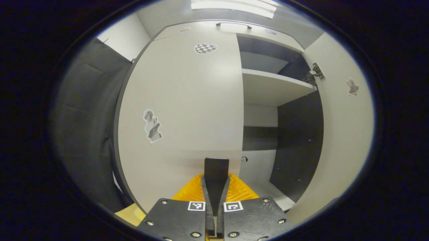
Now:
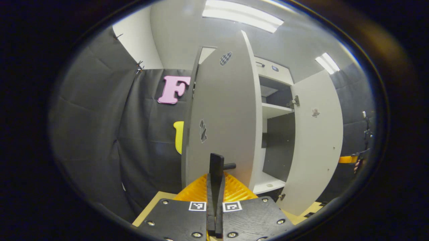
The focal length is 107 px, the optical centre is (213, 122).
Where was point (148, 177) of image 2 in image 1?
hidden
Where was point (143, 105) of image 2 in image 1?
hidden
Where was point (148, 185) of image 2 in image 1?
hidden
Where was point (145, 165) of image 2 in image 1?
hidden
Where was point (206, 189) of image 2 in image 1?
on the gripper
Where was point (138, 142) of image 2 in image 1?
hidden
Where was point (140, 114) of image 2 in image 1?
hidden
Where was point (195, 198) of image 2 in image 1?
on the gripper
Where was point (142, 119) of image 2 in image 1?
hidden
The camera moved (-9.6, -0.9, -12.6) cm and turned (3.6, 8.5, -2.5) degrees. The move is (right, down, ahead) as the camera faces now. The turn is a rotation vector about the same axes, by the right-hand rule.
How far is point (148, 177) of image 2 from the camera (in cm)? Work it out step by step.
In image 1: hidden, so can't triangulate
Depth by eye: about 50.3 cm
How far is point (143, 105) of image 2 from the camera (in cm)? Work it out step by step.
In image 1: hidden, so can't triangulate
Depth by eye: about 54.7 cm
